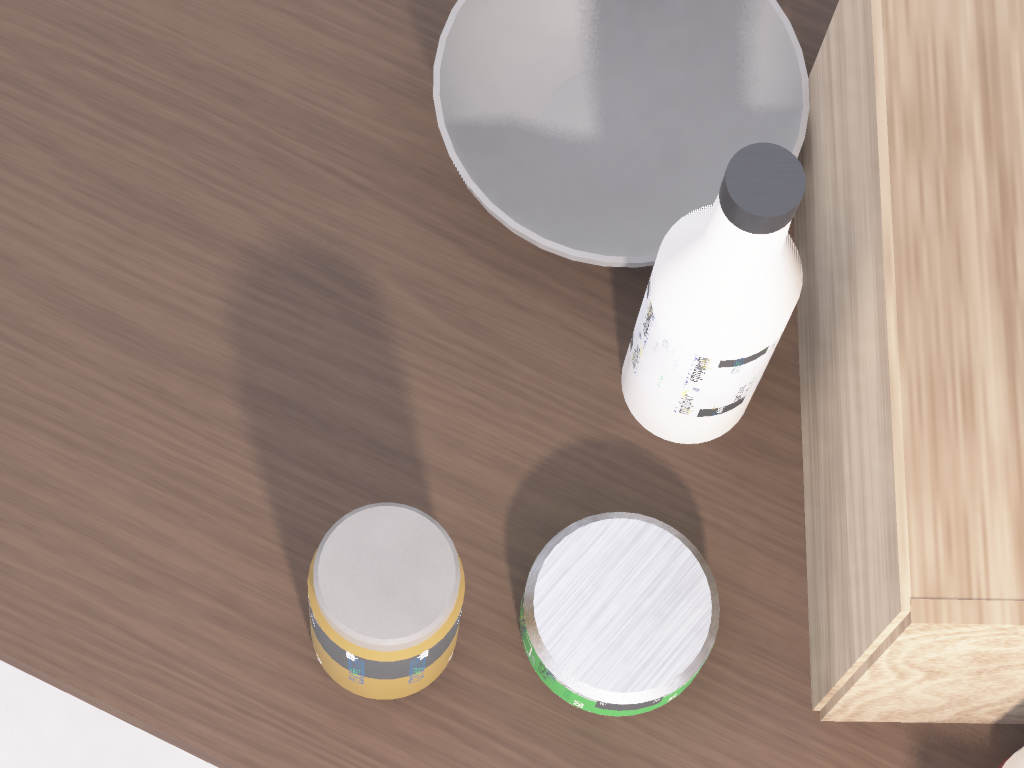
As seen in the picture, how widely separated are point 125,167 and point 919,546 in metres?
0.435

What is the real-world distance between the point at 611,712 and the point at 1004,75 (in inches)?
12.50

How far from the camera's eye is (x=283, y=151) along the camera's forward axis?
114.7 centimetres

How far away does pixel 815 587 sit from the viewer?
1.074 meters

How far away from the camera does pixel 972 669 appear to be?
973 mm

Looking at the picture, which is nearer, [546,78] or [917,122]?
[917,122]

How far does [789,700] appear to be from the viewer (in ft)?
3.532

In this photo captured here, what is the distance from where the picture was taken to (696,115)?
116.0cm

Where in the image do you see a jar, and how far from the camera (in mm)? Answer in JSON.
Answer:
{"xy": [385, 600], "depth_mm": 975}

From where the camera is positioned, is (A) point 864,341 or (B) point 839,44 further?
(B) point 839,44

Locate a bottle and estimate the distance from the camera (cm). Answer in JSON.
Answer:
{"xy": [717, 301], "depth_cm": 96.5}

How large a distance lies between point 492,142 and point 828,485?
0.762ft

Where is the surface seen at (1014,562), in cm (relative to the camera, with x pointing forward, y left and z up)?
(90.8, -18.7, -6.6)

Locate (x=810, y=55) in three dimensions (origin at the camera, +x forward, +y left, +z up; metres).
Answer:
(1.180, -0.144, 0.158)

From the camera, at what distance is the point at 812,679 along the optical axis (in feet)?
3.531

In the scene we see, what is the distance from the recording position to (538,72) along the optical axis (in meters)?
1.162

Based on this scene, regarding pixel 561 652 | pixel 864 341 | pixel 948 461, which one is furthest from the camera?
pixel 561 652

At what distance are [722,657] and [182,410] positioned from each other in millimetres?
266

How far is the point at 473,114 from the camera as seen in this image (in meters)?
1.137
